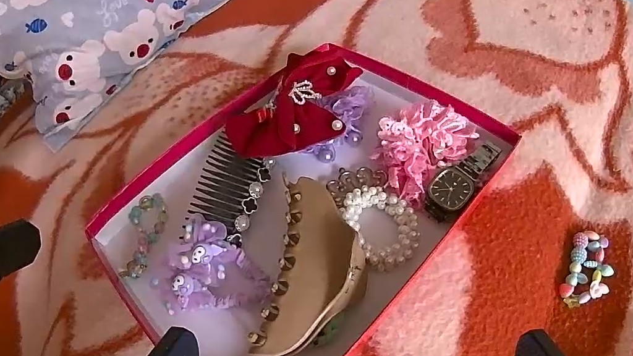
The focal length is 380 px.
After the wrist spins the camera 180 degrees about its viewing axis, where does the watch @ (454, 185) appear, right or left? left
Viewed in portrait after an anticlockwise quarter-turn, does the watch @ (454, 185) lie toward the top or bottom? top
